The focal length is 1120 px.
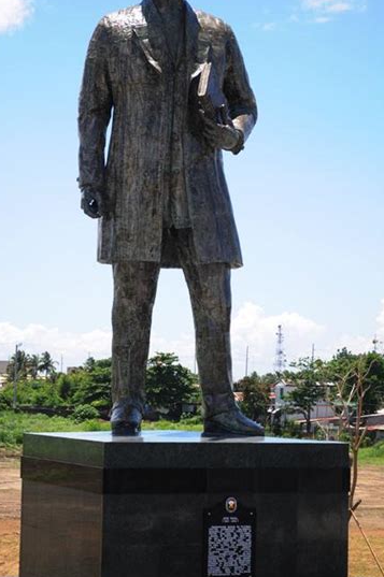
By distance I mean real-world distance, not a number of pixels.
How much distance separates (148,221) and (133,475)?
1788 mm

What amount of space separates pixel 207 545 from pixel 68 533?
0.87 meters

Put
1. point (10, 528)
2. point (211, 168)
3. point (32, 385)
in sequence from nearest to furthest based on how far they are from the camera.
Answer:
1. point (211, 168)
2. point (10, 528)
3. point (32, 385)

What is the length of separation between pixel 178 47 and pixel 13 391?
56.9m

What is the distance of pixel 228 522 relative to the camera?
658 centimetres

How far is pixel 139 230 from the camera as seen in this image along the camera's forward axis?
7.39m

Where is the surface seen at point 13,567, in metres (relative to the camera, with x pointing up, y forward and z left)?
(-4.31, 17.29, 2.75)

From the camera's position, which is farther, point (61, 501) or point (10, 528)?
point (10, 528)

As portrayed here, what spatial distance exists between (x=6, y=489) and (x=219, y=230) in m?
23.4

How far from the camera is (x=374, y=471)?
1515 inches

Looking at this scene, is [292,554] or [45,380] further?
[45,380]

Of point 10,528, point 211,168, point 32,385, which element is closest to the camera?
point 211,168

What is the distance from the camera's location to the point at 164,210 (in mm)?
7430

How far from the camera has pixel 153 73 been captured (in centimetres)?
741

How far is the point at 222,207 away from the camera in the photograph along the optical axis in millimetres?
7467

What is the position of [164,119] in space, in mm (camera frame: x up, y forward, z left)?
(1113, 7409, 184)

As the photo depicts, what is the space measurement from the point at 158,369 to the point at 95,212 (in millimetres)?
41882

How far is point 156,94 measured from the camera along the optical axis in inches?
292

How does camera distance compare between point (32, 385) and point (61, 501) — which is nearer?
point (61, 501)

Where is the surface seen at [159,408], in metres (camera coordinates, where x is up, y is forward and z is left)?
(-5.22, 48.69, 1.40)

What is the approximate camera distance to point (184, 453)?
6.55 metres

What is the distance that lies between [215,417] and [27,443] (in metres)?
1.27

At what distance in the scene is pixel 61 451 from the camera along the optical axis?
22.8ft
